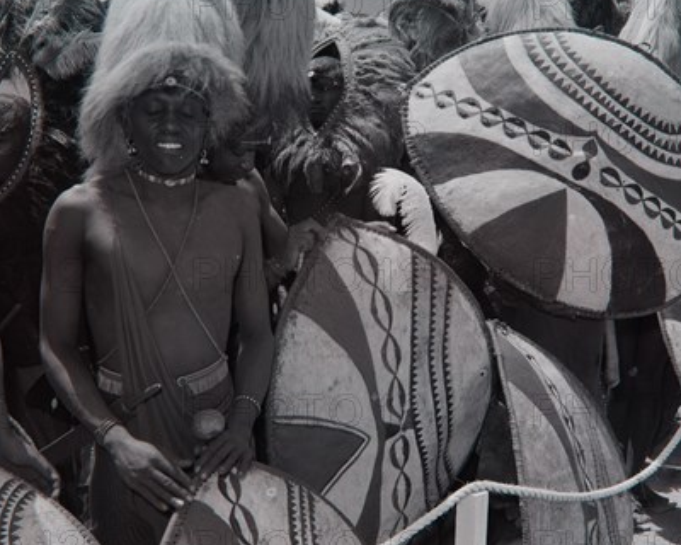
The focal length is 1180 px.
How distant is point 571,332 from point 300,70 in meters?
1.15

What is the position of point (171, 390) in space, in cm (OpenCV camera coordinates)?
(-44, 31, 311)

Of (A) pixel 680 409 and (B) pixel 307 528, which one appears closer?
(B) pixel 307 528

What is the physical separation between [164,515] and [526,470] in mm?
991

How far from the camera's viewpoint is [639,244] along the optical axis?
3.47 m

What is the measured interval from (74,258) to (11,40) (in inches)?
23.4

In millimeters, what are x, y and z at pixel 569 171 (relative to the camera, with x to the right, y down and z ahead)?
(659, -292, 3394)

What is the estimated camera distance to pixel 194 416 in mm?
3120

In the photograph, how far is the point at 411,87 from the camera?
3.30 m

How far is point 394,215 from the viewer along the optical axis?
331 cm

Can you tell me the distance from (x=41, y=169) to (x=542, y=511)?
1.64 meters

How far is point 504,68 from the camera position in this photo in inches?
132

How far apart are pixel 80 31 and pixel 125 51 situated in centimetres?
15

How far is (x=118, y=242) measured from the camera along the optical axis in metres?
3.06

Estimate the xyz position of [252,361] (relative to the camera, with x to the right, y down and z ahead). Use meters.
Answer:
(-0.23, 0.24, 3.18)

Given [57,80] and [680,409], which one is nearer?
[57,80]

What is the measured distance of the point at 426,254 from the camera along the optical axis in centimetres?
332

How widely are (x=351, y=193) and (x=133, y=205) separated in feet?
1.97

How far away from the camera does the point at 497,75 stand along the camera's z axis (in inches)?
132

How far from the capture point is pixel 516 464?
326cm
